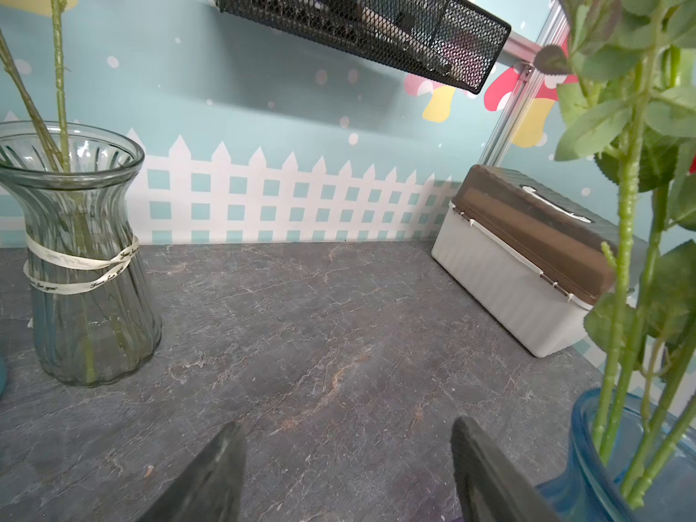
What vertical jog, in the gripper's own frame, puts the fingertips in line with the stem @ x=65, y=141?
2.4in up

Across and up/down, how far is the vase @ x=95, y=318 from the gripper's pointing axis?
8.6in left; 2.7in down

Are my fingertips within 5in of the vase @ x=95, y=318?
Nope

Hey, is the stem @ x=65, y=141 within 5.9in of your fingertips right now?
Nope

